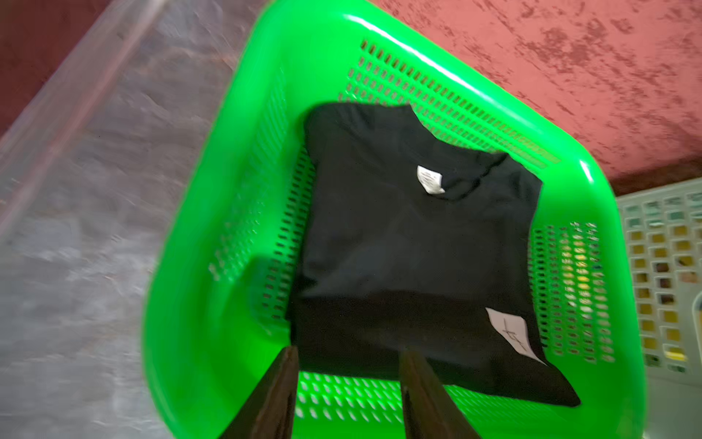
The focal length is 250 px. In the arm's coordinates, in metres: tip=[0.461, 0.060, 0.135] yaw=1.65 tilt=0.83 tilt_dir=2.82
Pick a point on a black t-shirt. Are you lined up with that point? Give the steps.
Black t-shirt: at (413, 276)
Going straight down, the gripper lands at: (297, 326)
Error right in the picture: about 0.111 m
Error up in the picture: about 0.035 m
Picture right, in the arm's axes = (cos(yaw), sin(yaw)) = (cos(1.65), sin(1.65)) = (-0.079, 0.997)
Picture up, in the arm's axes = (-sin(yaw), cos(yaw)) = (-0.997, -0.079)
Move = error right * picture right + error up * picture up = 0.111 * (-0.079, 0.997) + 0.035 * (-0.997, -0.079) = (-0.044, 0.108) m
Target = tip + move = (0.461, 0.060) + (-0.044, 0.108) = (0.417, 0.168) m
Length of the move = sqrt((-0.044)^2 + 0.108^2) = 0.117 m
Lined up (within 0.02 m)? 0.117 >= 0.02, so no
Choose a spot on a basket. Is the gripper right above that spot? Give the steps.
Basket: at (325, 51)
Going straight down, the gripper lands at: (297, 326)
Error right in the picture: about 0.002 m
Error up in the picture: about 0.193 m
Picture right, in the arm's axes = (cos(yaw), sin(yaw)) = (cos(1.65), sin(1.65)) = (-0.079, 0.997)
Picture up, in the arm's axes = (-sin(yaw), cos(yaw)) = (-0.997, -0.079)
Move = error right * picture right + error up * picture up = 0.002 * (-0.079, 0.997) + 0.193 * (-0.997, -0.079) = (-0.193, -0.013) m
Target = tip + move = (0.461, 0.060) + (-0.193, -0.013) = (0.268, 0.047) m
Length of the move = sqrt((-0.193)^2 + (-0.013)^2) = 0.193 m
Lined up (within 0.02 m)? 0.193 >= 0.02, so no
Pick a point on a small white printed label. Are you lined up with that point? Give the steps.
Small white printed label: at (430, 179)
Going straight down, the gripper lands at: (297, 326)
Error right in the picture: about 0.137 m
Error up in the picture: about 0.132 m
Picture right, in the arm's axes = (cos(yaw), sin(yaw)) = (cos(1.65), sin(1.65)) = (-0.079, 0.997)
Picture up, in the arm's axes = (-sin(yaw), cos(yaw)) = (-0.997, -0.079)
Move = error right * picture right + error up * picture up = 0.137 * (-0.079, 0.997) + 0.132 * (-0.997, -0.079) = (-0.142, 0.126) m
Target = tip + move = (0.461, 0.060) + (-0.142, 0.126) = (0.319, 0.186) m
Length of the move = sqrt((-0.142)^2 + 0.126^2) = 0.190 m
Lined up (within 0.02 m)? 0.190 >= 0.02, so no
